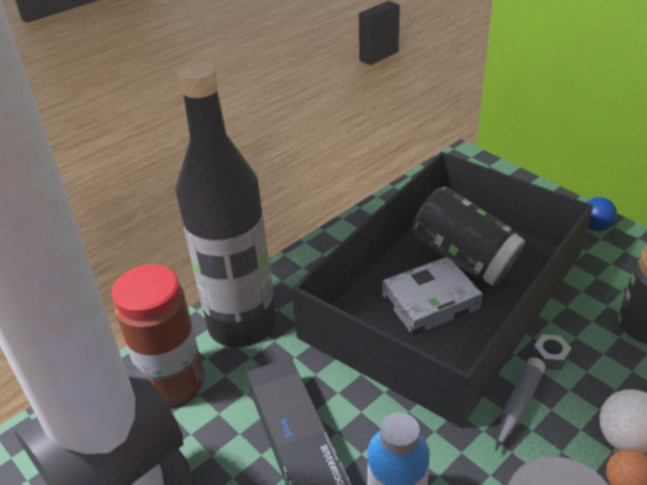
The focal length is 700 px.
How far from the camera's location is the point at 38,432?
49.9 centimetres

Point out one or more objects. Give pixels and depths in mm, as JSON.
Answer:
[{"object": "box", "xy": [431, 295], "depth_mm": 749}, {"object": "nut", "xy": [555, 346], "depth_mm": 712}, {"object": "ball", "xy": [631, 469], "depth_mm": 569}, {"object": "bottle", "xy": [222, 219], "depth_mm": 631}]

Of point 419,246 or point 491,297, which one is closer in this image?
point 491,297

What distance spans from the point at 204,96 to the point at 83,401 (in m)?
0.258

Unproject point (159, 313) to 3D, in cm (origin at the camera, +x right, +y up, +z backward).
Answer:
(-14.1, -6.1, -60.9)

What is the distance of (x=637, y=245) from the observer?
83.4 cm

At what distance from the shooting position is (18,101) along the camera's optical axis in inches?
13.05

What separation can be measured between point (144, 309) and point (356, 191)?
1.610 meters

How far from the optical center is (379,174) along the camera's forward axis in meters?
2.236

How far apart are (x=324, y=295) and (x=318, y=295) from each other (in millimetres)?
15

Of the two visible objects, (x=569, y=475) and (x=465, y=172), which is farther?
(x=465, y=172)

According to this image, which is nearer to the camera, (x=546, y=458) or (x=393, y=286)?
(x=546, y=458)

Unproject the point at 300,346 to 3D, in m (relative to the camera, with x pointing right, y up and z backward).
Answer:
(-0.024, -0.111, -0.739)

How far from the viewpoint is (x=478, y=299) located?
75.1cm

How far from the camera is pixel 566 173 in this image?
39.01 inches

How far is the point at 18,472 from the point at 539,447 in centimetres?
47.5

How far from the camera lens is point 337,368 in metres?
0.715

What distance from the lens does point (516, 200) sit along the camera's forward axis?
33.02 inches
